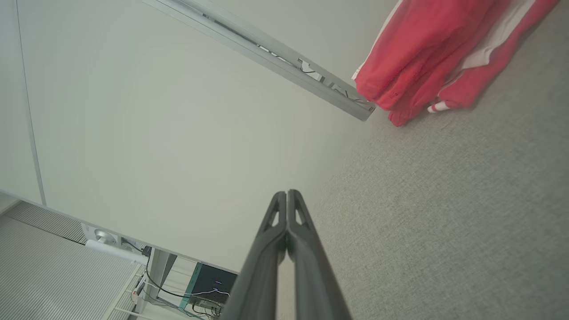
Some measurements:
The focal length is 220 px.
The camera sees the spot at (382,229) at a depth of 216 millimetres.
The straight-line distance between the spot at (66,67) and the spot at (506,18) is 966 millimetres.
The photo places the spot at (368,37) at a depth of 553 millimetres.
The actual distance between the spot at (356,14) and the spot at (382,229) is close to 558 millimetres.
In this image, the depth of the spot at (66,67) is roughly 616 millimetres.
Depth comparison of the spot at (506,18) and the spot at (376,95): the farther is the spot at (376,95).
